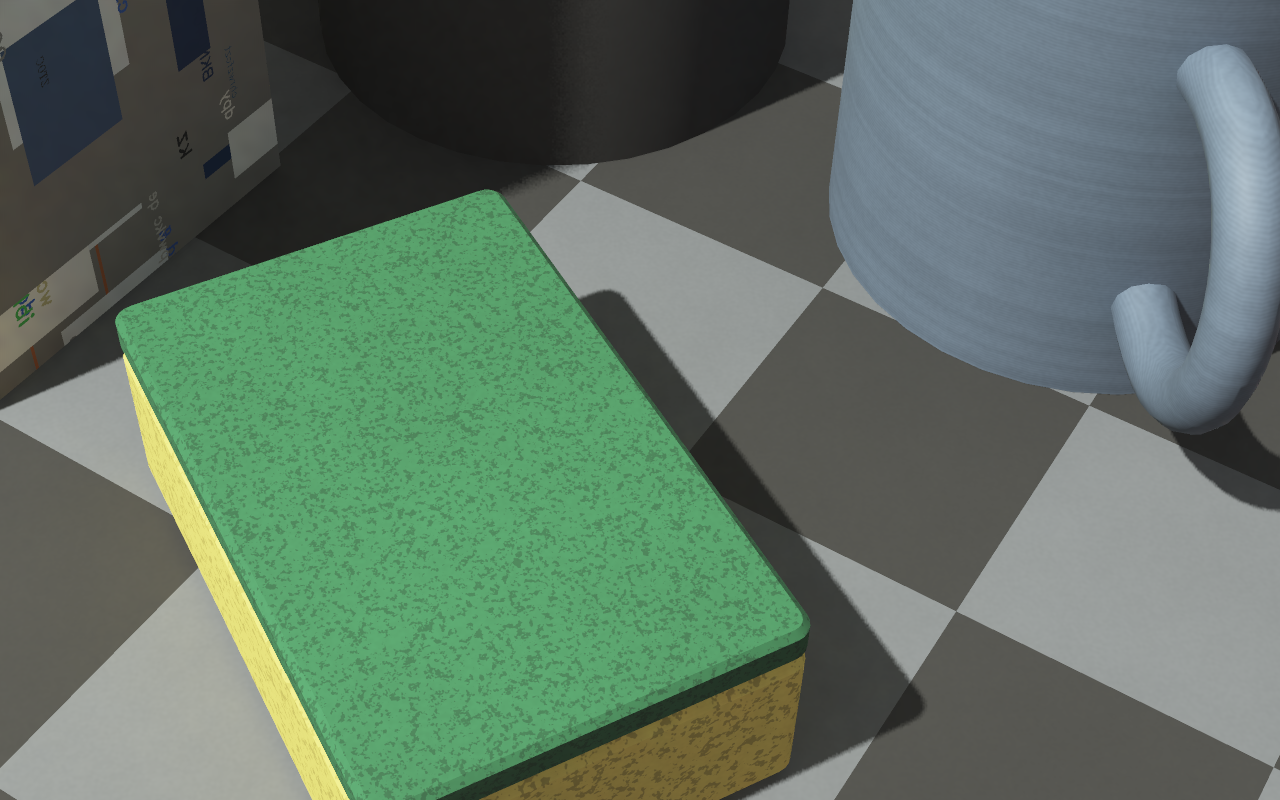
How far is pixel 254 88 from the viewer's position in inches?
13.13

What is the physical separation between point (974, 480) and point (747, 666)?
7.5 cm

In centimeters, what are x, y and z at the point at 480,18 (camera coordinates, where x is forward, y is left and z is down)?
(33.1, 2.6, -6.3)

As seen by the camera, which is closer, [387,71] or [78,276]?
[78,276]

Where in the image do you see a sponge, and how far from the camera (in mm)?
(460,526), 256 mm

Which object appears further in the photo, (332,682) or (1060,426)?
(1060,426)

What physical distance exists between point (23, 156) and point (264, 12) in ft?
0.320

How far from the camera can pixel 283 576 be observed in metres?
0.250

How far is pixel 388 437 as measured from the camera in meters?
0.266

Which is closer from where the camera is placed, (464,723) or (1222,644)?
(464,723)

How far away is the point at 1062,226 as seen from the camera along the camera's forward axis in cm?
29.6

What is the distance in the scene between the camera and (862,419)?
1.032ft

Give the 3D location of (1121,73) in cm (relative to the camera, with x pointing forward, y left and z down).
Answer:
(27.4, -6.5, -4.4)

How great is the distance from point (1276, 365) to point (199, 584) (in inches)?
6.78

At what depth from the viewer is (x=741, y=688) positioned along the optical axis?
0.819 ft

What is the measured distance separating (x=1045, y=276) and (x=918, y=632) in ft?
0.191

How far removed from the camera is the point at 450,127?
0.351m

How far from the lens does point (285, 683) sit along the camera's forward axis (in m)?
0.250
